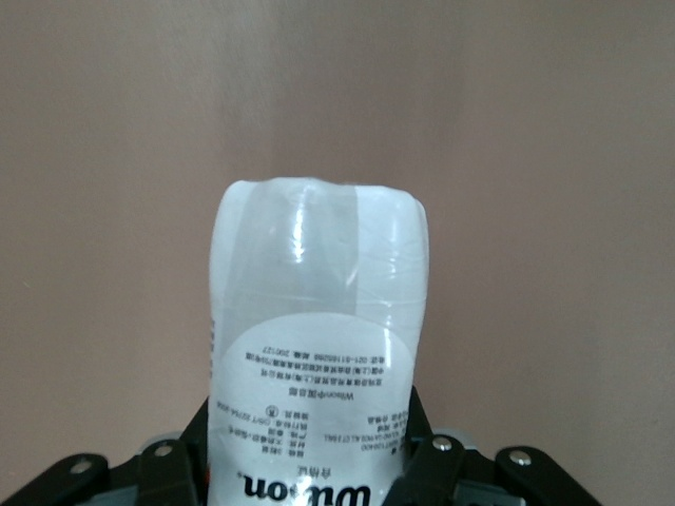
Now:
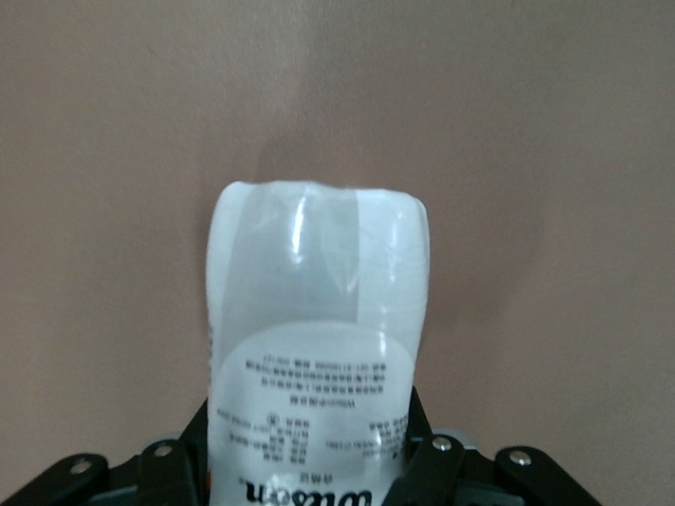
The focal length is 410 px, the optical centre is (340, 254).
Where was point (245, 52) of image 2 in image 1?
hidden
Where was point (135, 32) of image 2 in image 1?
hidden
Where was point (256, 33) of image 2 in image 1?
hidden
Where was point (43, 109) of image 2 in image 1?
[163, 324]
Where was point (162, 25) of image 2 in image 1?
hidden
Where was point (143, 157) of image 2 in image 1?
hidden
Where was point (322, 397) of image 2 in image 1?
moved
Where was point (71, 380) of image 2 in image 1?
hidden
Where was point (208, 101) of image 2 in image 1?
hidden
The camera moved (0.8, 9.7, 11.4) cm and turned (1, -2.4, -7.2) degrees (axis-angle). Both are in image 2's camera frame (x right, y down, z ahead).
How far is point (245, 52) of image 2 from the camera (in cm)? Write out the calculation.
Same point in image 1: hidden, so can't triangulate
Depth ≈ 16.4 cm
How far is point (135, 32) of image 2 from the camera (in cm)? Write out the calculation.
Same point in image 1: hidden, so can't triangulate
Depth ≈ 16.1 cm
